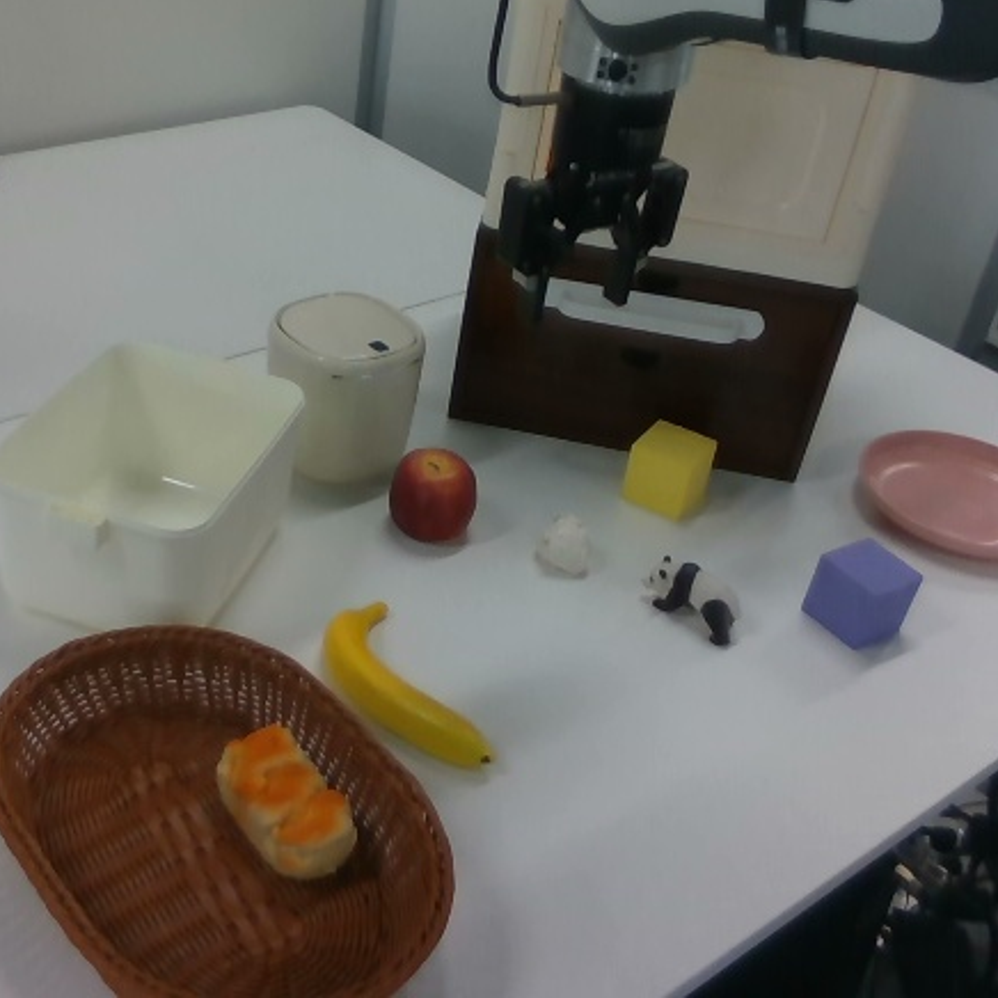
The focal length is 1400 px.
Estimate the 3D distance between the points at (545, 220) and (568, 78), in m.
0.097
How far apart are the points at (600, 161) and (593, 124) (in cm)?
2.5
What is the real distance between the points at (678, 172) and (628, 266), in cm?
7.5
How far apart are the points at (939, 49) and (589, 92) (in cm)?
30.9
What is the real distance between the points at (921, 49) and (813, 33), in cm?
5.3
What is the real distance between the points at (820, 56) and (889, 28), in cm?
3.8
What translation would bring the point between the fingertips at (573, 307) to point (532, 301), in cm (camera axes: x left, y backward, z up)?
3.4, 3.2, 0.2
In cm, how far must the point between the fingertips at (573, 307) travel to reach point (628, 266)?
4.9
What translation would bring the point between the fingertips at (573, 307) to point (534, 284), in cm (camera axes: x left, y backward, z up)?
3.4, 3.9, 1.2
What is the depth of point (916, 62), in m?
0.648
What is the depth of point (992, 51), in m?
0.625
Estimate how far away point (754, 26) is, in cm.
69.8
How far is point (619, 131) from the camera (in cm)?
90.3
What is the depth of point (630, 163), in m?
0.917
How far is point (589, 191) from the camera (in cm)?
94.7
